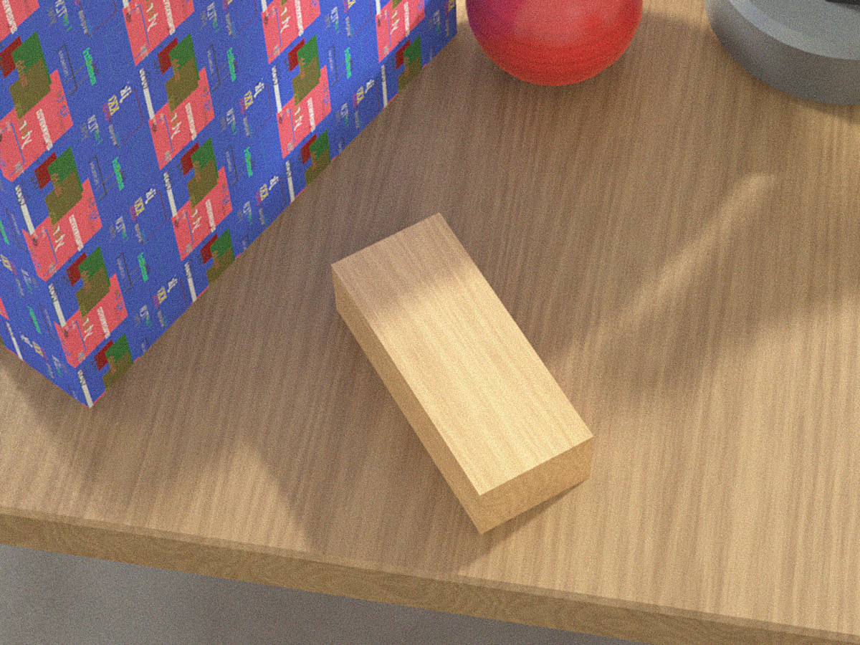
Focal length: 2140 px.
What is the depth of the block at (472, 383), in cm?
74.8
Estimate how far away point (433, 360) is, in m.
0.72
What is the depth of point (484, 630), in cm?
153.3
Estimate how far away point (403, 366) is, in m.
0.72
